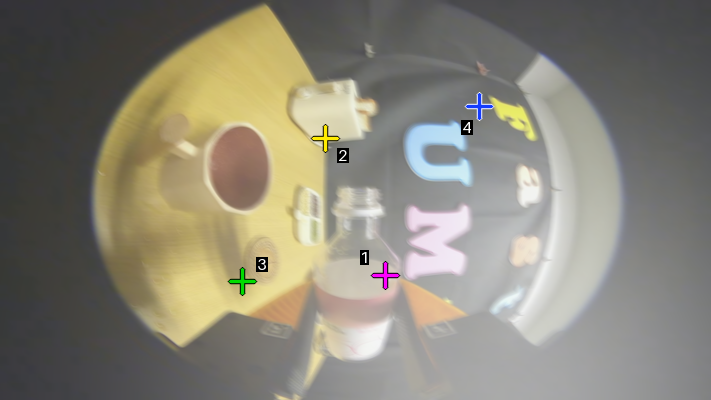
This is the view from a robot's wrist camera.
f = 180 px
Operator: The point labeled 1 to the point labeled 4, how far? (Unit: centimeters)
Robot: ~112.3 centimetres
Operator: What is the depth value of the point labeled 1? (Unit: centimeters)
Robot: The point labeled 1 sits about 10.3 centimetres away.
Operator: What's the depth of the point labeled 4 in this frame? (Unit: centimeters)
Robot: It's 70.2 centimetres away.
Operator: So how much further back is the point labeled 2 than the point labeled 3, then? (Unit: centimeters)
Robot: My estimate is 31.7 centimetres.
